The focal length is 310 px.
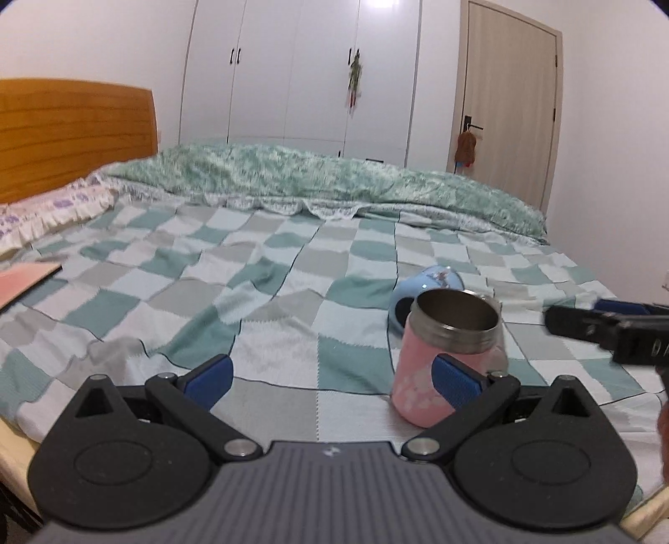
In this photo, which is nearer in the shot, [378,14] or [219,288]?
[219,288]

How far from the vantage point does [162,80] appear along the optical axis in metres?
1.566

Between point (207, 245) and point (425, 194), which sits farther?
point (425, 194)

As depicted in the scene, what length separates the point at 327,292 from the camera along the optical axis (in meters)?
0.471

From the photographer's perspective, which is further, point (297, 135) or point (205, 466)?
point (297, 135)

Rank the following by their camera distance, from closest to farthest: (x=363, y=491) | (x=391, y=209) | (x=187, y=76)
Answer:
(x=363, y=491) < (x=391, y=209) < (x=187, y=76)

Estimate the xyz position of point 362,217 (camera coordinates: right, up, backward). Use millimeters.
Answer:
(83, 185, -912)

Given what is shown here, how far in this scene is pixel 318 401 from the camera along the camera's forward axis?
0.273 metres

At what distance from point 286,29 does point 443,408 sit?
2361 mm

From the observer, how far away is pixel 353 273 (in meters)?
0.545

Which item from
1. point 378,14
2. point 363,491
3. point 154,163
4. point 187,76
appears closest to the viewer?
point 363,491

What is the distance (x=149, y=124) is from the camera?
151.8cm

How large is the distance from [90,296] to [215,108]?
2.045 m

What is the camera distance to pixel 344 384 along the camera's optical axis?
29.7 centimetres

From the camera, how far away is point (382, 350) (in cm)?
35.7

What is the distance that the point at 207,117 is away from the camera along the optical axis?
193.5 centimetres

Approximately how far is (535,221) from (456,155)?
3.687 feet

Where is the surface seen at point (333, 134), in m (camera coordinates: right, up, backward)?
(-0.010, 0.978, -1.946)

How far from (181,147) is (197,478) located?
1.359 metres

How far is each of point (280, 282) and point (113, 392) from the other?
416 millimetres

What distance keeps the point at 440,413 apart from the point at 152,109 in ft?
7.080

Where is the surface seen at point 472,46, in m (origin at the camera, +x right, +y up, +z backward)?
(0.974, 1.646, -1.580)

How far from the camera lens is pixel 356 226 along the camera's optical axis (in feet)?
2.710
